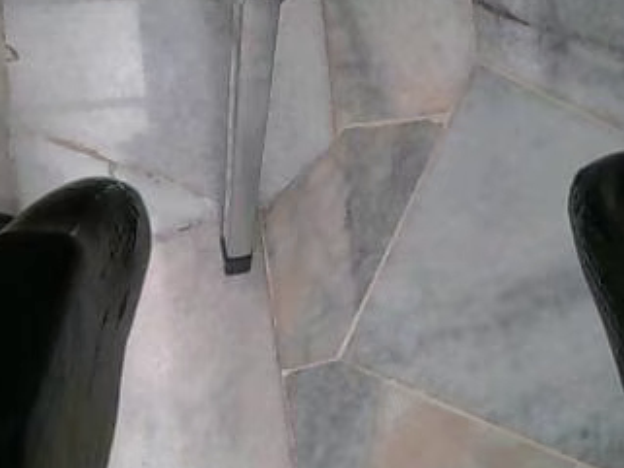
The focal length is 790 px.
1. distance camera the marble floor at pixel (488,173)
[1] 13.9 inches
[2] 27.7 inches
2
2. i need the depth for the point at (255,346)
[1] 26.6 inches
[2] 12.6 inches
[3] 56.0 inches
1
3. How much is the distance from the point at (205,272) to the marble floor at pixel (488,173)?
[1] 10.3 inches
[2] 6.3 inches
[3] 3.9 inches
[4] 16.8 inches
1
